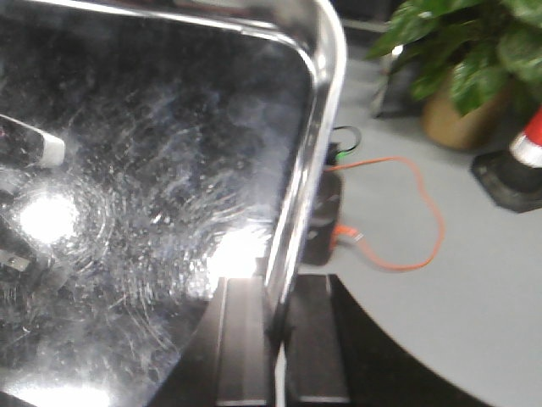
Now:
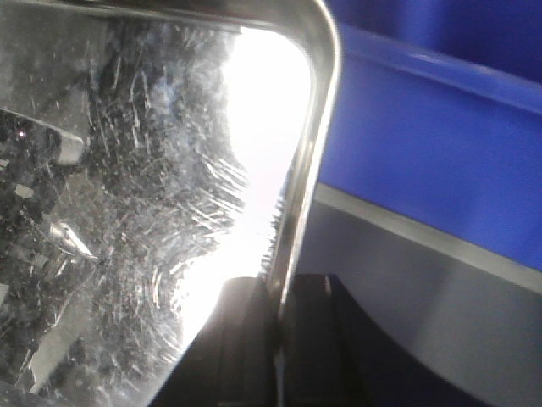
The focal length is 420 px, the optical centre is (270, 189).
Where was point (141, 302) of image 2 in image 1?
[134, 303]
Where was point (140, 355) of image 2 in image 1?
[133, 358]
